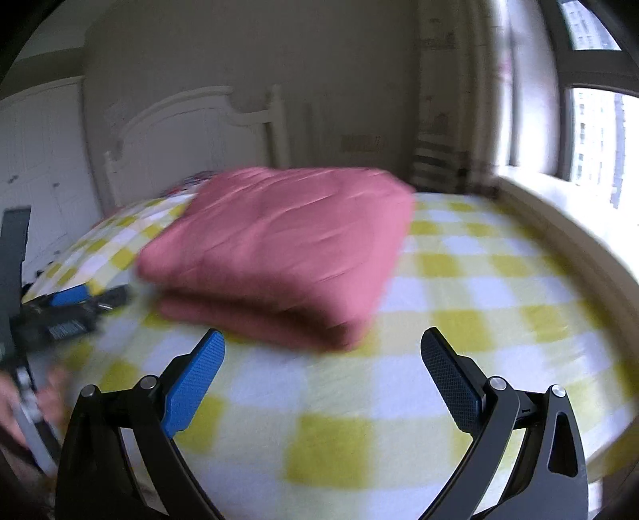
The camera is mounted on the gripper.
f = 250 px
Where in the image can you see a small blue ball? Not in view
Is there a bed in view? (yes/no) Yes
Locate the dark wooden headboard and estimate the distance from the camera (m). Not in frame
i need the depth for the spot at (x=478, y=395) 0.060 m
Could you work out the distance between the white headboard at pixel (x=179, y=135) and the spot at (x=117, y=226)? 1.043 m
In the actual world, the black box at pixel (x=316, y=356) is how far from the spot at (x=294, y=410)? Not in the image
